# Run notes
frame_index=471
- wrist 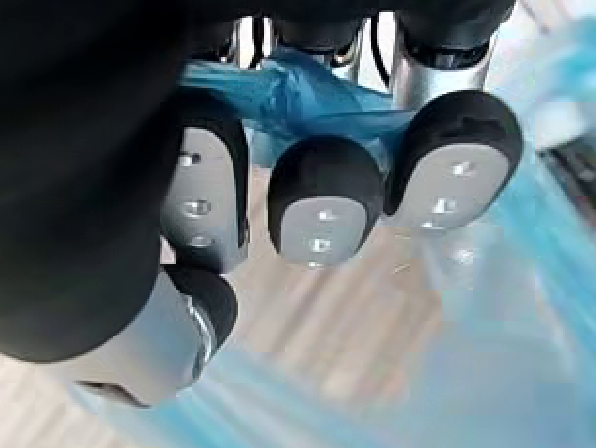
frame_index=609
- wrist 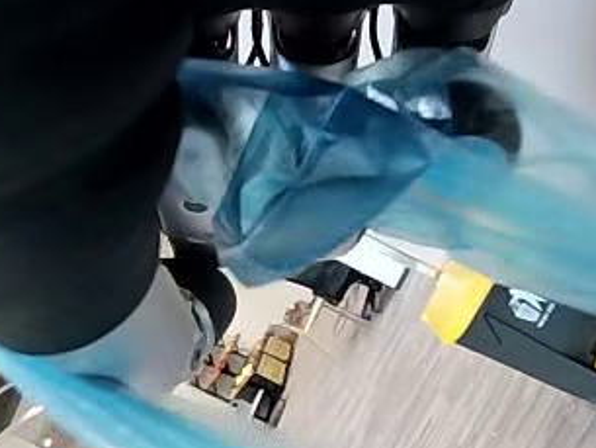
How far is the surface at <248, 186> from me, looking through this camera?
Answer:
Roughly 106 millimetres.
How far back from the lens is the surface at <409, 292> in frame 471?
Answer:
Roughly 824 millimetres.
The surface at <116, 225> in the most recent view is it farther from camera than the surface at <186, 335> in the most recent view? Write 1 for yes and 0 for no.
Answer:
0
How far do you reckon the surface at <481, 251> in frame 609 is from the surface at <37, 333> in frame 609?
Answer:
Roughly 75 millimetres.
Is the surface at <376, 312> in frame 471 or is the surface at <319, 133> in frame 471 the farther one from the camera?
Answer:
The surface at <376, 312> in frame 471.
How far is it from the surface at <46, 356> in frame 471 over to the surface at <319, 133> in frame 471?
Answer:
Roughly 58 millimetres.
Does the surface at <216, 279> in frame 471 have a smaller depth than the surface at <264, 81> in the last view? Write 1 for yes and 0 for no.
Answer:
0
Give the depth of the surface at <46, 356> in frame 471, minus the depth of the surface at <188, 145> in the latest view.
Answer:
-26 millimetres.
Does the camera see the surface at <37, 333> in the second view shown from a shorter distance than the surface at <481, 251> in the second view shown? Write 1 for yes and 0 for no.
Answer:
1
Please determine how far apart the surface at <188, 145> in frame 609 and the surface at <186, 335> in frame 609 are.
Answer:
Roughly 34 millimetres.
